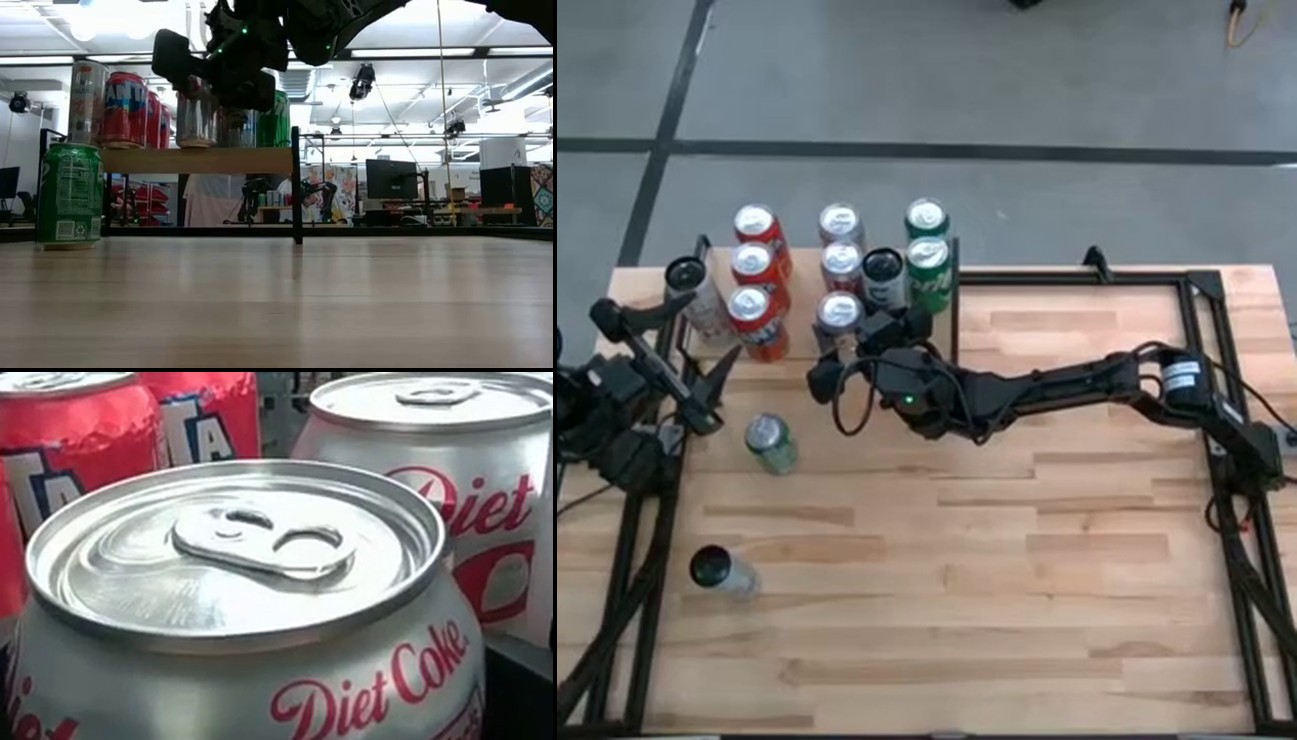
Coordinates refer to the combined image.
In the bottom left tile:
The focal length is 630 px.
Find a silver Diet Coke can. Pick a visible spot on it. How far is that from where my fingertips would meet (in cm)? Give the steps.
Where the fingertips would meet: at (251, 648), depth ≈ 10.9 cm
Silver Diet Coke can: at (241, 680), depth ≈ 6.8 cm
Ahead = object depth - fingertip depth = 6.8 - 10.9 = -4.1 cm
Right of the fingertips ≈ -0.5 cm
Down from the fingertips ≈ -0.3 cm
Total distance = sqrt(ahead^2 + right^2 + down^2) = sqrt((-4.1)^2 + (-0.5)^2 + (-0.3)^2) = 4.1 cm
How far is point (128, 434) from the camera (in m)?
0.200
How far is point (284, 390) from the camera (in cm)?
316.8
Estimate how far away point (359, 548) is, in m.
0.081
